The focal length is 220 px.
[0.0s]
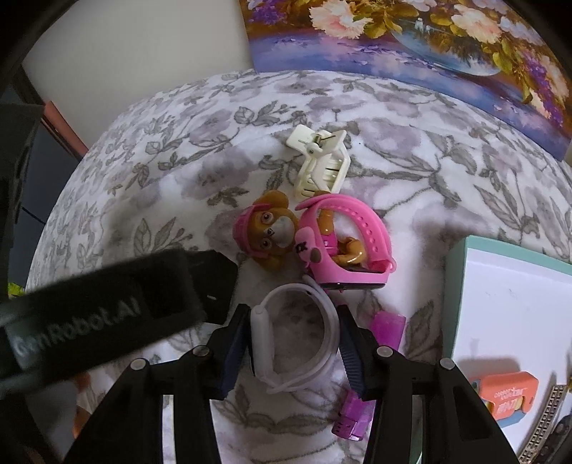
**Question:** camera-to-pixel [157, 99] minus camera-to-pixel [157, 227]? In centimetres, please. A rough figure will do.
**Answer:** Around 17 cm, I think.

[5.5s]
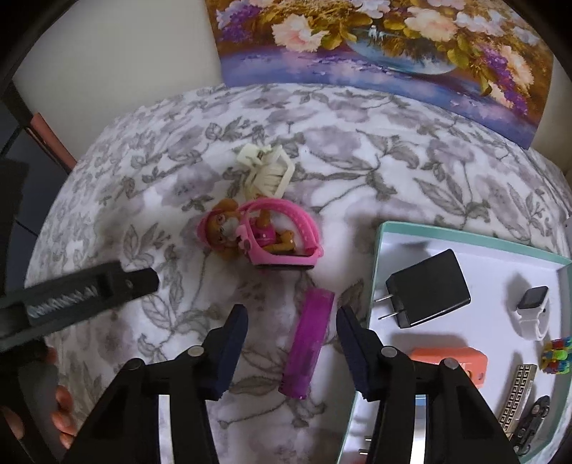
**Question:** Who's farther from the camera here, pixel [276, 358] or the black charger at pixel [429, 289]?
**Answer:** The more distant is pixel [276, 358].

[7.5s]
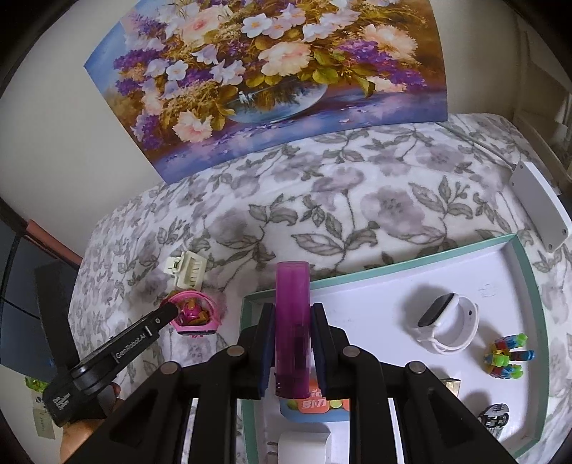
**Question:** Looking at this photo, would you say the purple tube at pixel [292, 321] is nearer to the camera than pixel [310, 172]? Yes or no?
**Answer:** Yes.

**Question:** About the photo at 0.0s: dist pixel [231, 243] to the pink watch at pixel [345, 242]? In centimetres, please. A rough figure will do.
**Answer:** approx 8 cm

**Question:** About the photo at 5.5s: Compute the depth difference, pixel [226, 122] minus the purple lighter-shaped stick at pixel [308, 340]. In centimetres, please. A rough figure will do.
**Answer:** The gap is 13 cm.

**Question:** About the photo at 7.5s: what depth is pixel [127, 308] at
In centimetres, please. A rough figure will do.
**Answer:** The depth is 31 cm.

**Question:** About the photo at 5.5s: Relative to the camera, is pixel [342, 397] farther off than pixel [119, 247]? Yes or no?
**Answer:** No.

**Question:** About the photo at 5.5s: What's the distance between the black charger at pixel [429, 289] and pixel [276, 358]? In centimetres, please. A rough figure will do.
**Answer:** Straight line: 12 cm.

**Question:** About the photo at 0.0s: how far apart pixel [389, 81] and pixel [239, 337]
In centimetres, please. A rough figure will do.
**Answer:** About 35 cm.

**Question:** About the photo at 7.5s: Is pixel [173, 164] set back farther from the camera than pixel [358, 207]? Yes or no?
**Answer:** Yes.

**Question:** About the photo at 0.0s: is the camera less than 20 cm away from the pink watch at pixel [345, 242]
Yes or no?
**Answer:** Yes.

